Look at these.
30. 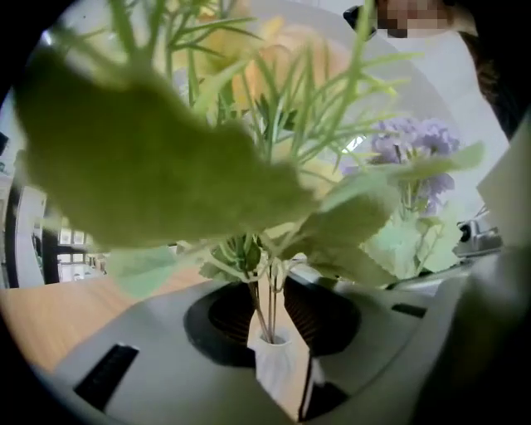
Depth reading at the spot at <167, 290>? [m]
0.267 metres.
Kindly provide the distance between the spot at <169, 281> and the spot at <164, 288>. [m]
0.050 metres.
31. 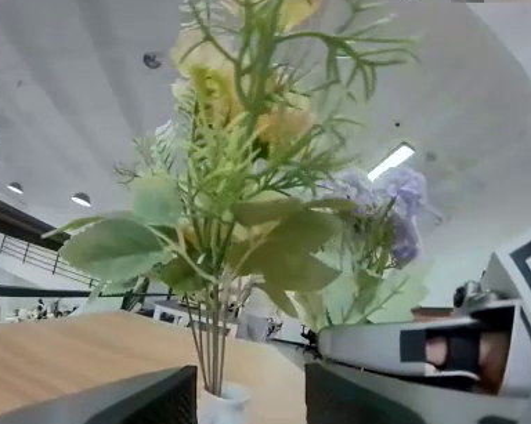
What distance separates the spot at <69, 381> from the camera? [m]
0.159 metres.
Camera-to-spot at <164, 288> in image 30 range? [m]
0.272 metres.
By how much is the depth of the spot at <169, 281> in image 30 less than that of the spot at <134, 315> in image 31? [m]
0.423 metres.
